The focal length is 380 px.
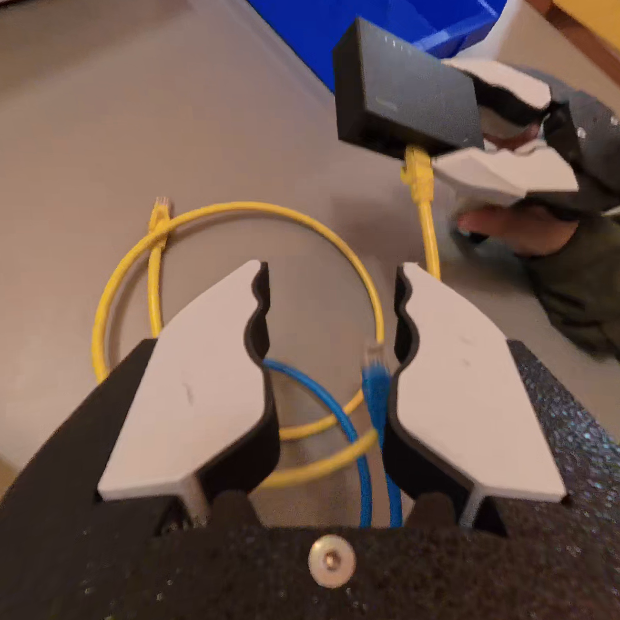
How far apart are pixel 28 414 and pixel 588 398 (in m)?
0.388

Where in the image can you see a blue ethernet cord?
[374, 380]

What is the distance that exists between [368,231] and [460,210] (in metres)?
0.086

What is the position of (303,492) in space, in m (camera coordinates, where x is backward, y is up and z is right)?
(-0.229, -0.107, -0.002)

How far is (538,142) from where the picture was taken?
0.238 meters

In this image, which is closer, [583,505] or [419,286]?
[583,505]

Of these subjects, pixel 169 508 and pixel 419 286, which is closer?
pixel 169 508

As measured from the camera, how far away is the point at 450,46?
34.5cm

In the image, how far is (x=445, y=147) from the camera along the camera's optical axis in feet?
0.627

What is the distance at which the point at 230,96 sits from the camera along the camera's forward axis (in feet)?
1.022

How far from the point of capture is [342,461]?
8.01 inches

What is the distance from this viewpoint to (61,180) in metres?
0.253

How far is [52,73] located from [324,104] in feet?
0.663

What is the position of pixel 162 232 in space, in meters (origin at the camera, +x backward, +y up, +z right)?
(-0.245, 0.048, -0.090)

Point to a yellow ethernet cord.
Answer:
(419, 182)

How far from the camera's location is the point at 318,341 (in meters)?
0.262

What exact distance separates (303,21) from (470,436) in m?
0.365

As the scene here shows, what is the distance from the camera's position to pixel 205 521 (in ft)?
0.224
